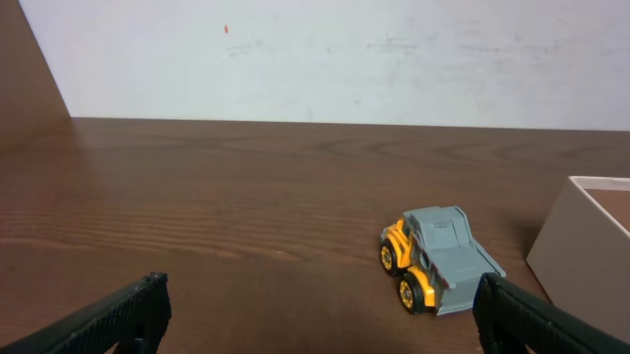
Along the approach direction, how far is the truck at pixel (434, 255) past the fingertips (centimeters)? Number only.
12.5
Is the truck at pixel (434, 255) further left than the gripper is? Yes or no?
no
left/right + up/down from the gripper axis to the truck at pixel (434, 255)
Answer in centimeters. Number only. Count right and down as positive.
9.1, 9.0
